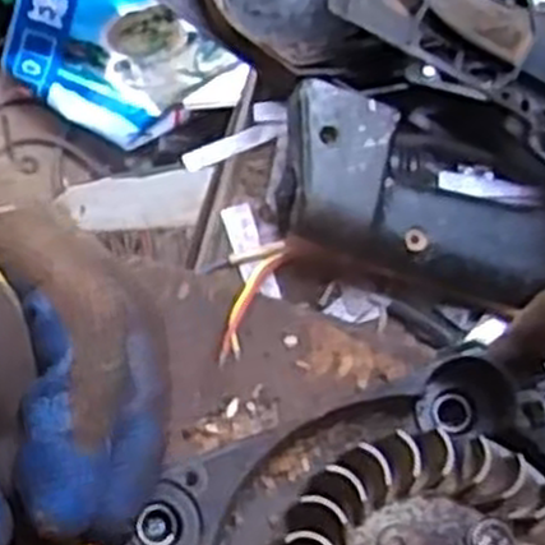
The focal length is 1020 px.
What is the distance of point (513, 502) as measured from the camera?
327mm

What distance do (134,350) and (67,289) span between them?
0.094ft

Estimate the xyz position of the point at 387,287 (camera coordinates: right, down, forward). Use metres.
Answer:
(0.052, 0.007, 0.475)

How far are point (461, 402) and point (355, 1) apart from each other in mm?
183

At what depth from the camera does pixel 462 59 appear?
0.456m

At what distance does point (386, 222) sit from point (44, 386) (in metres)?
0.241

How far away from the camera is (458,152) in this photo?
1.586ft

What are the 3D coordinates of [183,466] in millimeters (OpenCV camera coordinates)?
(-28, 61, 324)

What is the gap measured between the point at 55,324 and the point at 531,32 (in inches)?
11.74

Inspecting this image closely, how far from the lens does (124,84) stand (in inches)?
49.22

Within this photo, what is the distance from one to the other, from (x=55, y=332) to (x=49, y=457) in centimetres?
2.7

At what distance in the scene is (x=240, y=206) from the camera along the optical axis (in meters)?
0.477

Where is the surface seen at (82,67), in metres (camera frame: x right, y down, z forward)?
(-0.239, -0.259, 1.261)

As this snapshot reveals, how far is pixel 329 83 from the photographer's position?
0.451 m

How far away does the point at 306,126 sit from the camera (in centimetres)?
44.1

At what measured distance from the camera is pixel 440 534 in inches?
12.75

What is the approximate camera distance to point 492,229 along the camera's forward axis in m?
0.454
